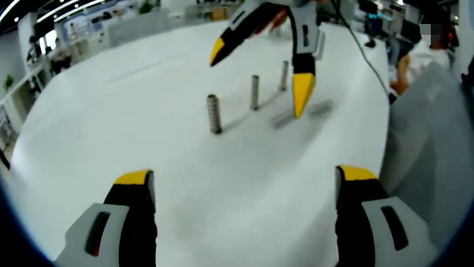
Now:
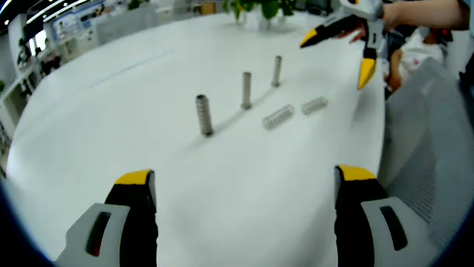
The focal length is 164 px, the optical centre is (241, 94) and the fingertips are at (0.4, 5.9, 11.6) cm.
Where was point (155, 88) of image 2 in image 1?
[166, 89]
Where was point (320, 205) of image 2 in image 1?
[323, 205]
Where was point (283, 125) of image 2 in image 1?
[289, 126]
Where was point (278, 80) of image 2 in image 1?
[285, 83]
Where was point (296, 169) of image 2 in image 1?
[300, 168]
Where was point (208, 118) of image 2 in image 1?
[218, 117]
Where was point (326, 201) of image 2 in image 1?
[327, 201]
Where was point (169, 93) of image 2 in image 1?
[180, 93]
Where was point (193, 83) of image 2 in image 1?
[202, 85]
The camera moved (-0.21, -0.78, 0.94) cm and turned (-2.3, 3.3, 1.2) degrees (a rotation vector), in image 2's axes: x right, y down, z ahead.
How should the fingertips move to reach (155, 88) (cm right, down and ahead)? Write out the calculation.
In image 1: (166, 89)
Lens distortion: small
Without the rotation = (166, 89) rotated by (2.3, -3.3, -1.2) degrees = (154, 84)
Parallax in y = 84 - 88 = -4 px, too small to triangulate
Depth by eye ≈ 29.7 cm
Right of the camera ≈ -17.3 cm
Down from the camera ≈ -1.2 cm
Offset = (right, down, depth) - fingertips = (-17.3, -1.2, 29.7) - (0.4, 5.9, 11.6) = (-17.7, -7.1, 18.1) cm
Would closing now pinch that exact spot? no
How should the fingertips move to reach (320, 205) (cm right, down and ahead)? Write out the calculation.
In image 1: (323, 205)
Lens distortion: too large to triangulate
Depth by eye ≈ 12.4 cm
Right of the camera ≈ 8.0 cm
Down from the camera ≈ 11.2 cm
Offset = (right, down, depth) - fingertips = (8.0, 11.2, 12.4) - (0.4, 5.9, 11.6) = (7.6, 5.3, 0.8) cm
Would closing now pinch that exact spot? no
